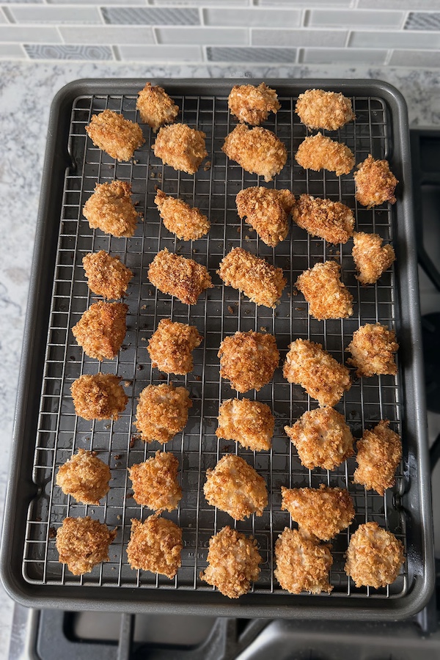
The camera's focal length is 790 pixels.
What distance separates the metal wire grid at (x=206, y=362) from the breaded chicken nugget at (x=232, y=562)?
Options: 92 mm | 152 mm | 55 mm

152 mm

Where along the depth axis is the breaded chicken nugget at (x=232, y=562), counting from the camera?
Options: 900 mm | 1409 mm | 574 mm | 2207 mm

574 mm

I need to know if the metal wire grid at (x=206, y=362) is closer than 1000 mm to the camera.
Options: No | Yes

Yes

